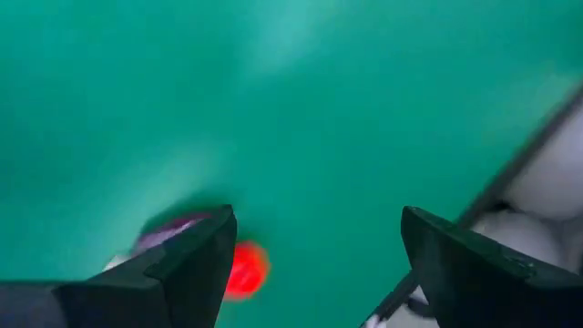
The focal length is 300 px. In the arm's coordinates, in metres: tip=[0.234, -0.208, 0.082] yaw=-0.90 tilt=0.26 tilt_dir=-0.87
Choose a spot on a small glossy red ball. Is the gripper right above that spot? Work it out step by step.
Small glossy red ball: pixel (243, 268)
Where the gripper would land: (275, 153)
Error right in the picture ≈ -0.026 m
Error up in the picture ≈ -0.065 m
Picture right, in the arm's axes = (cos(yaw), sin(yaw)) = (cos(-0.90), sin(-0.90)) = (0.622, -0.783)
Picture up, in the arm's axes = (-sin(yaw), cos(yaw)) = (0.783, 0.622)
Move = error right * picture right + error up * picture up = -0.026 * (0.622, -0.783) + (-0.065) * (0.783, 0.622) = (-0.067, -0.020) m
New position = tip + move = (0.234, -0.208) + (-0.067, -0.020) = (0.167, -0.228) m
Length of the move = sqrt((-0.067)^2 + (-0.020)^2) = 0.070 m
Lined up (within 0.02 m)? 0.070 >= 0.02, so no
